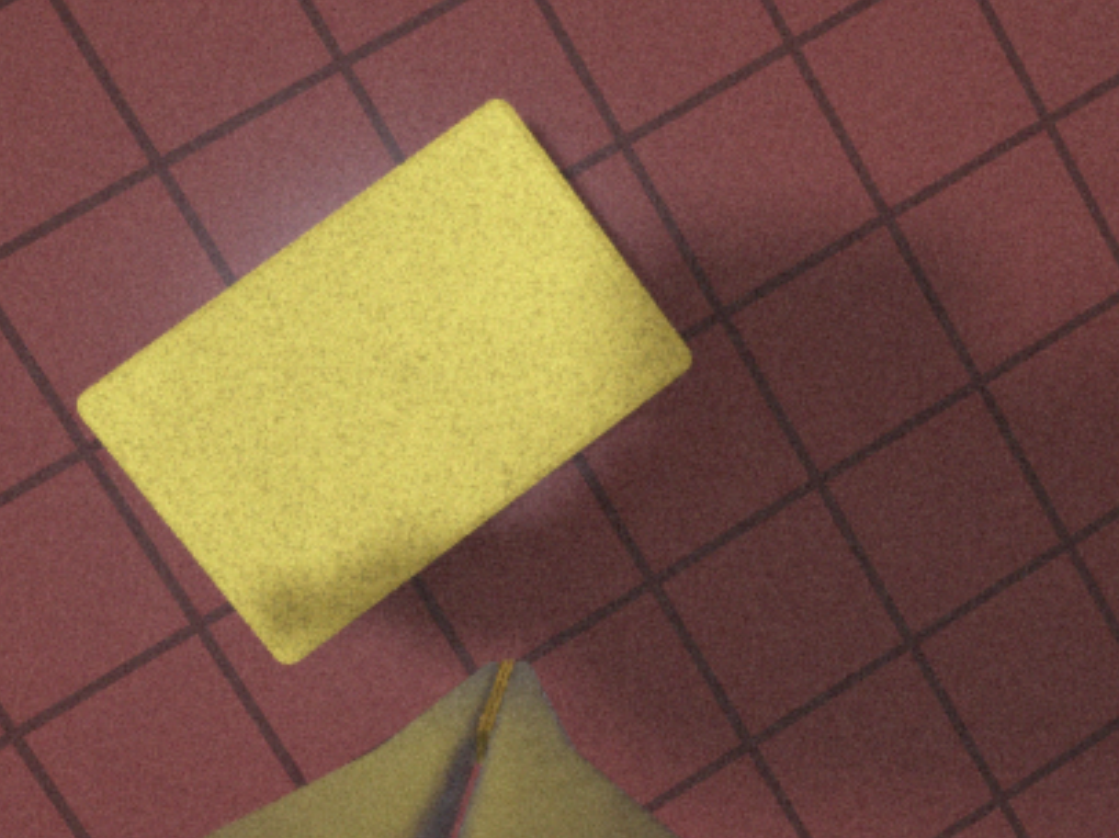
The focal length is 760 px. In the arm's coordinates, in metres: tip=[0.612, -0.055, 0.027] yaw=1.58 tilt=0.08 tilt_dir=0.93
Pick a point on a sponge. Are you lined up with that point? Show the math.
Sponge: at (387, 381)
Going straight down, the gripper lands at: (526, 561)
Offset right in the image ~ -0.029 m
Offset up in the image ~ 0.047 m
Image right, in the arm's axes = (cos(yaw), sin(yaw)) = (cos(1.58), sin(1.58)) = (-0.009, 1.000)
Image up, in the arm's axes = (-sin(yaw), cos(yaw)) = (-1.000, -0.009)
Move = offset right * image right + offset up * image up = -0.029 * (-0.009, 1.000) + 0.047 * (-1.000, -0.009) = (-0.047, -0.029) m
New position = tip + move = (0.612, -0.055) + (-0.047, -0.029) = (0.565, -0.084) m
Distance to move = sqrt((-0.047)**2 + (-0.029)**2) = 0.055 m
Lined up (within 0.02 m)? 0.055 >= 0.02, so no
